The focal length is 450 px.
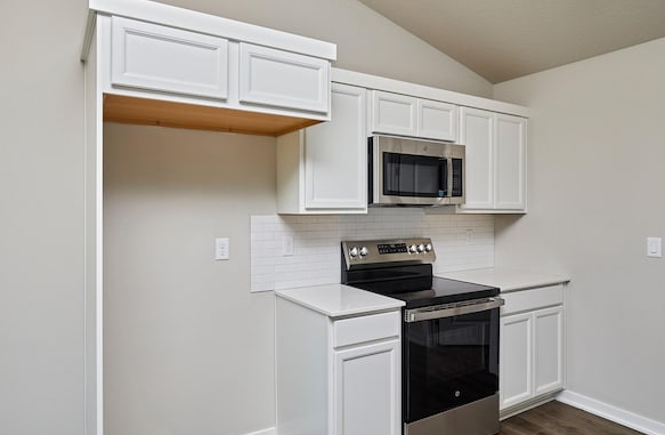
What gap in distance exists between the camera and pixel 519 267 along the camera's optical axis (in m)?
3.50

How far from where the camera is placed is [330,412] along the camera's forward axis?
84.0 inches

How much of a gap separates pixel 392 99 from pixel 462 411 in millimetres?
1826

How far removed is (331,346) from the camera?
2.12 m

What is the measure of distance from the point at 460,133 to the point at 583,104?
90 cm

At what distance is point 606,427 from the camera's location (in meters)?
2.86

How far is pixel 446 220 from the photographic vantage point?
132 inches

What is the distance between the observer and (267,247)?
259 cm

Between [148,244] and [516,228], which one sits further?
[516,228]

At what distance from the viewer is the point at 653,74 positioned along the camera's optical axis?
276 centimetres

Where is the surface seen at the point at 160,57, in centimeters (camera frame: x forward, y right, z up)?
(166, -65, 60)

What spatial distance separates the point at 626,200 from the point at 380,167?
1633 mm

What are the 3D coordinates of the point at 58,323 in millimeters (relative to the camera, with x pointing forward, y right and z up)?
(2006, -1235, -478)

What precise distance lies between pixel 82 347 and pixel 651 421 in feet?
10.6

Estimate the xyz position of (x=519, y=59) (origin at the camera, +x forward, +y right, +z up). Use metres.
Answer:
(3.23, 1.33, 1.12)

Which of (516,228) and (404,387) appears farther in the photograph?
(516,228)

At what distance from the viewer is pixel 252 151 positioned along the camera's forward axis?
2.53 meters

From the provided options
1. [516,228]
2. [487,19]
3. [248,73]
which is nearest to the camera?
[248,73]

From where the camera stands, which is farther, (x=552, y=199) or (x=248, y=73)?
(x=552, y=199)

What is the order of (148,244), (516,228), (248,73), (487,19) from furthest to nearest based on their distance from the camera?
1. (516,228)
2. (487,19)
3. (148,244)
4. (248,73)

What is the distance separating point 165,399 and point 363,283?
1274mm

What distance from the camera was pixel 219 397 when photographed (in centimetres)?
247

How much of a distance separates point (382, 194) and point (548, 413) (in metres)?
1.88
